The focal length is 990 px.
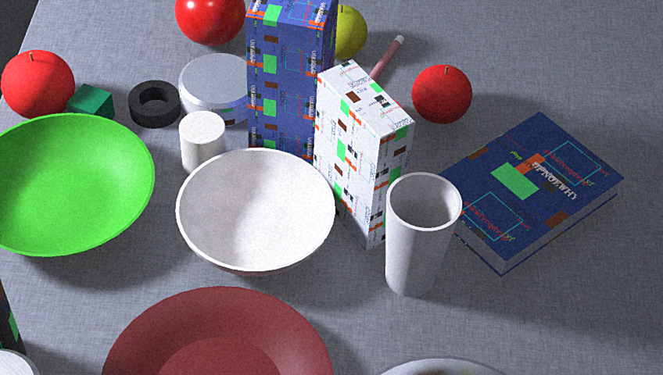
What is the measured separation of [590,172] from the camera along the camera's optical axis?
3.265 ft

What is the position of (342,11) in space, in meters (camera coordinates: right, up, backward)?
(0.012, 0.194, -1.091)

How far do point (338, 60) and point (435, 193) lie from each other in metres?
0.299

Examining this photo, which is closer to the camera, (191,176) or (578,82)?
(191,176)

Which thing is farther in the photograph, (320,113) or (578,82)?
(578,82)

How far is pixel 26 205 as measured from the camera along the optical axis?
37.86 inches

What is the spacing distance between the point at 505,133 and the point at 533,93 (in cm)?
10.3

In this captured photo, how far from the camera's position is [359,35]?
109.0 centimetres

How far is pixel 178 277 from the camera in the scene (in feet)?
3.019

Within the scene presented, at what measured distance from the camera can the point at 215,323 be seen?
88.0 cm

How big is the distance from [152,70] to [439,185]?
392 millimetres

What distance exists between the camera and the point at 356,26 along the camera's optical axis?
1.087 m

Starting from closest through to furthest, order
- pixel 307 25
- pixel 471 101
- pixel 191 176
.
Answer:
1. pixel 307 25
2. pixel 191 176
3. pixel 471 101

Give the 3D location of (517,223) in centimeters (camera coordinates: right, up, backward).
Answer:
(17.8, -3.4, -94.8)

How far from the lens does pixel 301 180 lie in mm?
973

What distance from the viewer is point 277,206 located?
0.975 metres

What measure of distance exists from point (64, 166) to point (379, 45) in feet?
1.256
